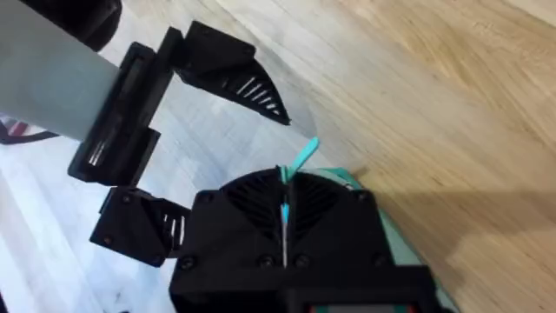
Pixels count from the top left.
what is distance of the spot at pixel (75, 26) to the camera Answer: 0.207 m
Can you tell how far the spot at pixel (445, 268) is from the camera? Answer: 0.280 m
Any idea how far the spot at pixel (215, 209) is from the spot at pixel (211, 165)? Answer: 0.246 m
which one closer to camera, the spot at pixel (74, 188) or the spot at pixel (211, 165)? Answer: the spot at pixel (211, 165)
